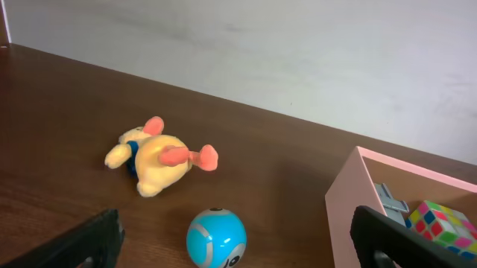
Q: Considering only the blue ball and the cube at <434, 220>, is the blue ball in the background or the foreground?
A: the foreground
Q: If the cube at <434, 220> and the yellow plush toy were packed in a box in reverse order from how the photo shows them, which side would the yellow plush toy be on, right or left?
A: right
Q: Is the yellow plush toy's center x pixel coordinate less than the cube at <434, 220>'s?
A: yes
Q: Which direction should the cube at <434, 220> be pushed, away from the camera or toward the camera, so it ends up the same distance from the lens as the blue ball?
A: toward the camera
